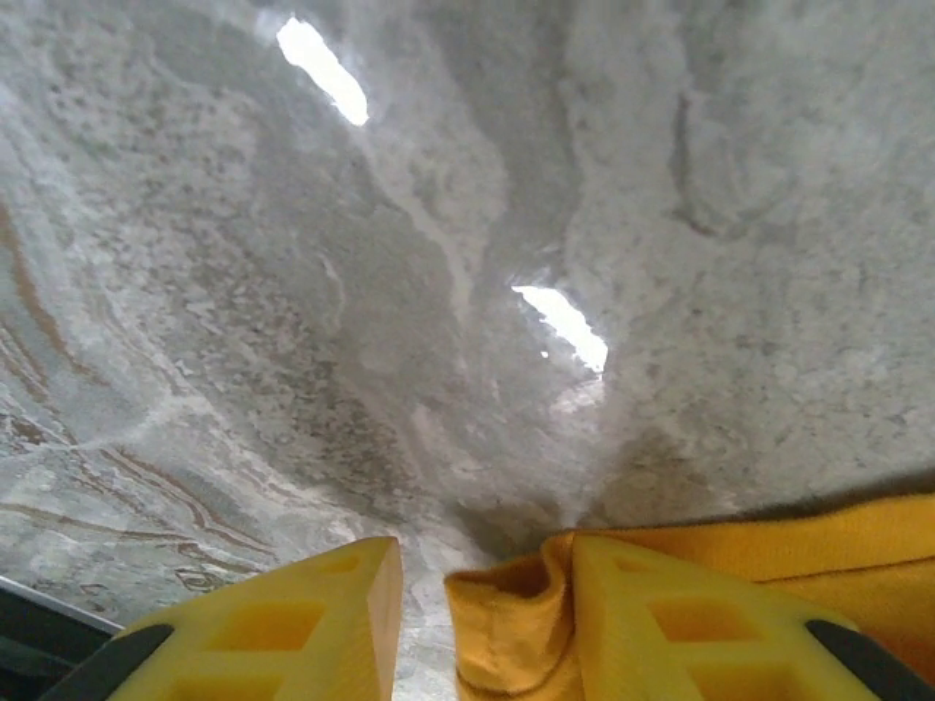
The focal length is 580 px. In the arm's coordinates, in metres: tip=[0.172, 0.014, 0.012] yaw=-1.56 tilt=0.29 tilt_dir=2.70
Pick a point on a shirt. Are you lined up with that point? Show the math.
Shirt: pixel (503, 614)
Going straight down, the gripper lands at: (482, 566)
Error right in the image ≈ 0.004 m
Error up in the image ≈ -0.002 m
Image right, in the arm's axes = (cos(yaw), sin(yaw)) = (cos(-1.56), sin(-1.56)) = (0.011, -1.000)
Image up, in the arm's axes = (-sin(yaw), cos(yaw)) = (1.000, 0.011)
Move = error right * image right + error up * image up = 0.004 * (0.011, -1.000) + (-0.002) * (1.000, 0.011) = (-0.002, -0.004) m
Target = tip + move = (0.172, 0.014) + (-0.002, -0.004) = (0.170, 0.010) m
Distance to move = sqrt((-0.002)^2 + (-0.004)^2) = 0.004 m
Lined up (within 0.02 m)? 0.004 < 0.02, so yes
